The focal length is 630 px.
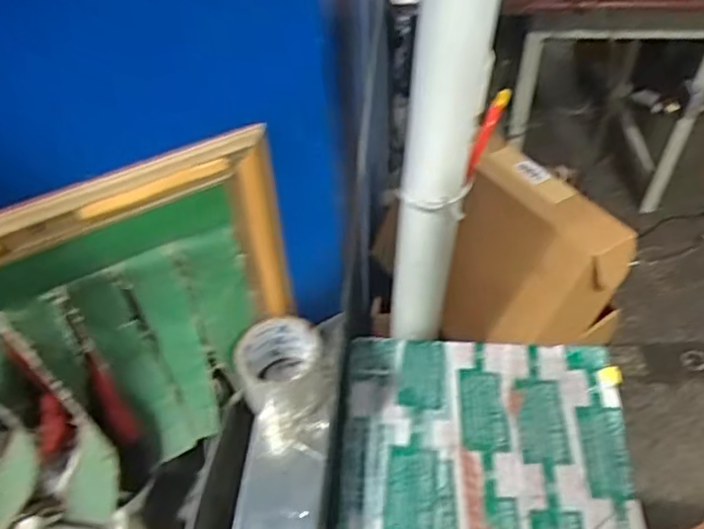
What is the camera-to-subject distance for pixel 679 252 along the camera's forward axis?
178.4cm

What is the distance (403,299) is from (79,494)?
0.416m

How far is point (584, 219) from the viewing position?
2.900 ft

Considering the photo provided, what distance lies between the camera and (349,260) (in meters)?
1.186

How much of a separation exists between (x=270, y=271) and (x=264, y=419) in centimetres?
15.4

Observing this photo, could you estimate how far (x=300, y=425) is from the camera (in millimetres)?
656

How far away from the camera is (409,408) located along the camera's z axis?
2.437 feet

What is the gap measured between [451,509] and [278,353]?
0.811ft

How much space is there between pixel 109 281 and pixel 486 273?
55.1cm

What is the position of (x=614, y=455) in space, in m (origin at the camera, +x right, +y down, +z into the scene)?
(0.288, 0.209, 0.690)

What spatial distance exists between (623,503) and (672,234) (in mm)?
1397

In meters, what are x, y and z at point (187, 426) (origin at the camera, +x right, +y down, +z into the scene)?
(-0.164, 0.162, 0.628)

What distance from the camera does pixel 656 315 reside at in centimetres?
164.6

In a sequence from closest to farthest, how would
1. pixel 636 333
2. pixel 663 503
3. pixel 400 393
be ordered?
pixel 400 393 < pixel 663 503 < pixel 636 333

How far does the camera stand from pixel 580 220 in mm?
884

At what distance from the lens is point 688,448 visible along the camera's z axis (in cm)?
139.9

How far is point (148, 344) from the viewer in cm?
61.3

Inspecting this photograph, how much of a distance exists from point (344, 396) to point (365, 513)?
142 mm

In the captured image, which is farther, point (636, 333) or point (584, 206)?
point (636, 333)

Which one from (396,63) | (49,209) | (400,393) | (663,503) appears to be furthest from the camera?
(396,63)

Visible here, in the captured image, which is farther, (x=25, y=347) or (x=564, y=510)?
(x=564, y=510)

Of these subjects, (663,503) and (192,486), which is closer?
(192,486)

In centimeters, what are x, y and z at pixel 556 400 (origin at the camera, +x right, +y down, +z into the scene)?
(24.1, 15.9, 74.1)
